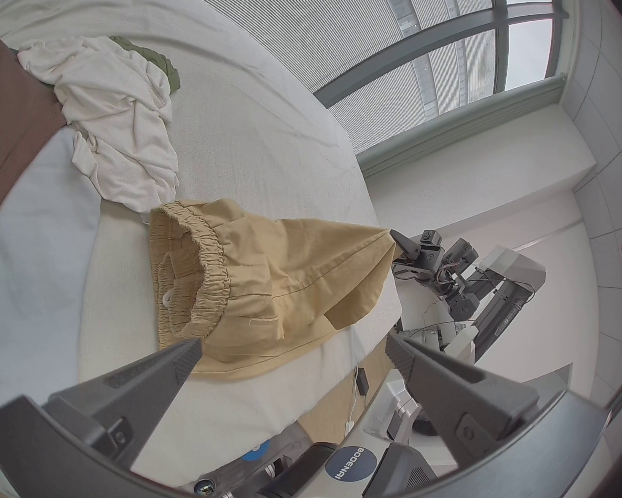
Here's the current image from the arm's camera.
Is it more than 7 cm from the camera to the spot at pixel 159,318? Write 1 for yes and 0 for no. 1
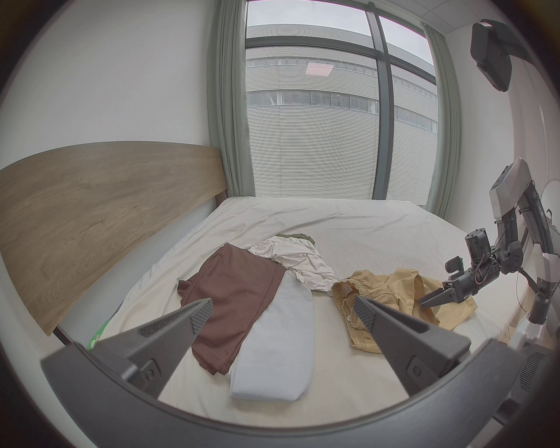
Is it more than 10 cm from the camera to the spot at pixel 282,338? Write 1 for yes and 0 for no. 1
